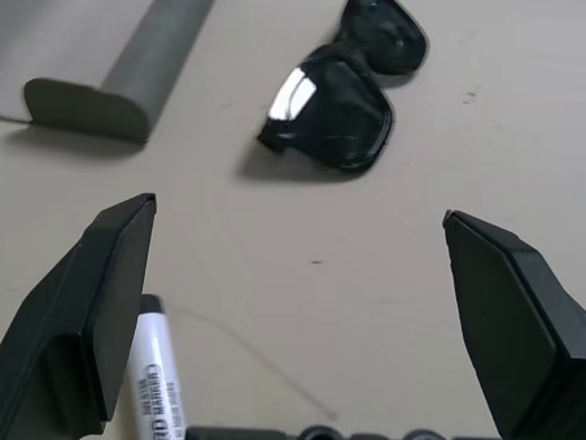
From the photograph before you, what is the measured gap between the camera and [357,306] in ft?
0.639

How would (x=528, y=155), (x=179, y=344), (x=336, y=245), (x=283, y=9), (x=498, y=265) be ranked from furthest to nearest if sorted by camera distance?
(x=283, y=9), (x=528, y=155), (x=336, y=245), (x=179, y=344), (x=498, y=265)

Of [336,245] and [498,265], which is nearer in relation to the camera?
[498,265]

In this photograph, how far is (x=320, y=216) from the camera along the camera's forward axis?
219mm

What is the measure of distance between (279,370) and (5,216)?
124 mm

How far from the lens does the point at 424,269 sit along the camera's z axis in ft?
0.686

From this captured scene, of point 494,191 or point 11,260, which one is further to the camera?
point 494,191

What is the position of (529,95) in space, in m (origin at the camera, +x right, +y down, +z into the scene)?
(0.128, -0.068, 0.282)

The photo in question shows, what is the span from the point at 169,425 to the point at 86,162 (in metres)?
0.124

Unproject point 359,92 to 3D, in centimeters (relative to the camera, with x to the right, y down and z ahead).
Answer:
(3.1, -6.1, 24.3)

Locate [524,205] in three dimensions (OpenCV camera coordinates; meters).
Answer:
(0.104, -0.007, 0.237)

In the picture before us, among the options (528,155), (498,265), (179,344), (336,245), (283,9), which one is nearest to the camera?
(498,265)

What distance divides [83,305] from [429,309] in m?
0.147

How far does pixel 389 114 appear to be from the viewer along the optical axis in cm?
24.7

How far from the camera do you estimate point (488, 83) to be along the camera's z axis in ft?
0.937

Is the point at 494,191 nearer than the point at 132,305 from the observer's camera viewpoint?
No

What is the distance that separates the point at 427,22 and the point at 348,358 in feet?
0.752

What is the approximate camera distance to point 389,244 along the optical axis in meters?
0.215

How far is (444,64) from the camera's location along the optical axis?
29.4 centimetres

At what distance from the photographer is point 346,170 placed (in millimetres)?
229

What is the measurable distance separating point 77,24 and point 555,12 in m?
0.301

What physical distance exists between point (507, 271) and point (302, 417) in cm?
9.4

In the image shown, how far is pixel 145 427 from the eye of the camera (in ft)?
0.477
